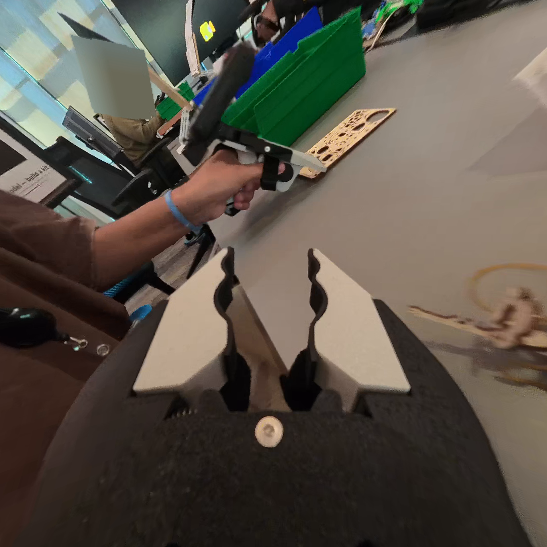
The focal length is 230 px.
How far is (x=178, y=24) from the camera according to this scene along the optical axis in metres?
2.732

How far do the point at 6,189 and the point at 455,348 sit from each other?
74.7 centimetres

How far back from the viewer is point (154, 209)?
327mm

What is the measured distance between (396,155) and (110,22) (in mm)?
5495

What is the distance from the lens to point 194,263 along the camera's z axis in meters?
1.603

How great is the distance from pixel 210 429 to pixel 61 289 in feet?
1.149

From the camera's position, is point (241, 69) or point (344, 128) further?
point (344, 128)

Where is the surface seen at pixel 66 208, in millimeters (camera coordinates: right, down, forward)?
(-2836, -893, 3149)

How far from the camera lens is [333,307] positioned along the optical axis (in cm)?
8.8

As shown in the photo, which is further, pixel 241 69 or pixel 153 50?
pixel 153 50

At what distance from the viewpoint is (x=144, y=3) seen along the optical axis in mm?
2563

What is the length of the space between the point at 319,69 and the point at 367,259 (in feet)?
1.434

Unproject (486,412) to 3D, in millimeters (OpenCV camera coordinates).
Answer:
(118, 77, 127)

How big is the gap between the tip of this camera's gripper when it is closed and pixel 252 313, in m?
0.139

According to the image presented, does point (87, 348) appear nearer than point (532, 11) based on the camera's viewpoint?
Yes

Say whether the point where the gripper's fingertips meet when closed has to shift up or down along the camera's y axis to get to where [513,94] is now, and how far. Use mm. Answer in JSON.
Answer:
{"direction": "up", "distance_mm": 177}

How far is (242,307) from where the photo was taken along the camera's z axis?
11.42 inches

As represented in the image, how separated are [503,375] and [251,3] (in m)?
2.167

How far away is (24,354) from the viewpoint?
0.714 feet

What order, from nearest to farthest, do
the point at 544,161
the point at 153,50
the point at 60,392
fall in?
the point at 544,161 < the point at 60,392 < the point at 153,50

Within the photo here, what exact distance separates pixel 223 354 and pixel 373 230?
0.222m

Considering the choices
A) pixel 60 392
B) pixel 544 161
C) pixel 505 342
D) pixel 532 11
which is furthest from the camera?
pixel 532 11

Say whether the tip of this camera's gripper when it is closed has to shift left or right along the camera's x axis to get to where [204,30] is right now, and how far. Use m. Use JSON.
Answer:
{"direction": "left", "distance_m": 0.845}

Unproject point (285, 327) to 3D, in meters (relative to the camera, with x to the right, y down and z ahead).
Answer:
(0.012, 0.054, 0.230)

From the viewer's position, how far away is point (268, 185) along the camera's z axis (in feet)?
1.076

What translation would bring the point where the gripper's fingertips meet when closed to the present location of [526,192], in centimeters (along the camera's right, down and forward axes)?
(20.2, -4.9, 3.0)

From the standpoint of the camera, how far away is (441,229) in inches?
7.98
